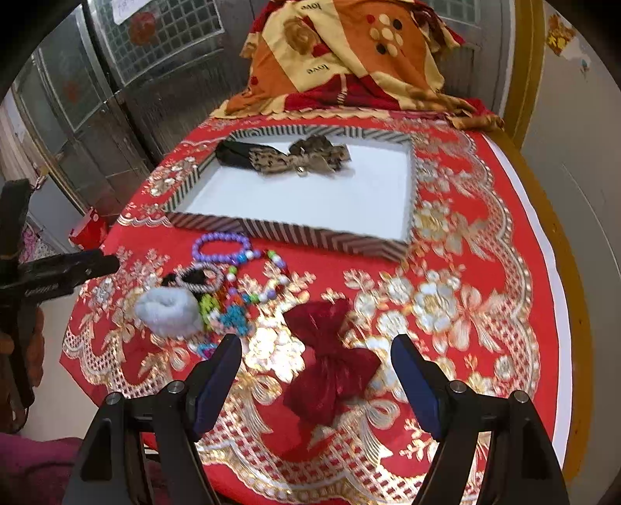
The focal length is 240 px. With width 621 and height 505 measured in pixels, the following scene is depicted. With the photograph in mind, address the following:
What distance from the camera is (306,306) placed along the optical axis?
8.41 inches

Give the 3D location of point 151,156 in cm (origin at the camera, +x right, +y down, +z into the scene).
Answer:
(-93.5, -69.0, 102.1)

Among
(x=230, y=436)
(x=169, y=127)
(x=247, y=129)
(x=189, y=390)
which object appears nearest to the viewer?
(x=189, y=390)

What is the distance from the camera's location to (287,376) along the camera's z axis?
0.652 feet

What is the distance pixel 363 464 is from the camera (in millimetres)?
150

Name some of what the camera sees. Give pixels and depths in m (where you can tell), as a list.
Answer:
- purple bead bracelet (221, 248)
- white fluffy scrunchie (168, 308): 0.197 m
- braided bracelet (202, 278)
- red box (87, 232)
- black band (235, 154)
- dark red bow (330, 357): 0.181 m

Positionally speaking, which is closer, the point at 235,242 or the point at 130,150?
the point at 235,242

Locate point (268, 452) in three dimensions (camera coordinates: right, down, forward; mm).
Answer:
(-38, 153, 164)

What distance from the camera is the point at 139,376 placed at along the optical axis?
21.0 centimetres

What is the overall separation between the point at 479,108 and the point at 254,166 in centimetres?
56.7

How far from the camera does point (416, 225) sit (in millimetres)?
263

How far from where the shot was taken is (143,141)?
926 millimetres

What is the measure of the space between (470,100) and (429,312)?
1.996 ft

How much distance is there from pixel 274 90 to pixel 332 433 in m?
0.715

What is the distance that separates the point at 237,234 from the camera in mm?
282

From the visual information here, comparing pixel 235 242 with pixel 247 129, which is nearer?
pixel 235 242

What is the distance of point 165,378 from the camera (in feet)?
0.681

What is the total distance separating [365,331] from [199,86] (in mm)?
1080
